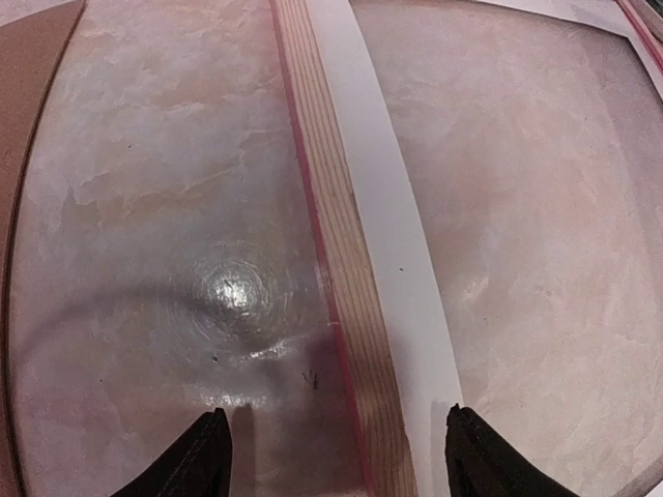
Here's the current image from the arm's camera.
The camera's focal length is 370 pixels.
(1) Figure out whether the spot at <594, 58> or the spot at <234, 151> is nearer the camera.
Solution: The spot at <234, 151>
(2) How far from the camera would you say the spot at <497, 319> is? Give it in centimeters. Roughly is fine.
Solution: 14 centimetres
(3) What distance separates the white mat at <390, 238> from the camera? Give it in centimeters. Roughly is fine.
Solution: 14 centimetres
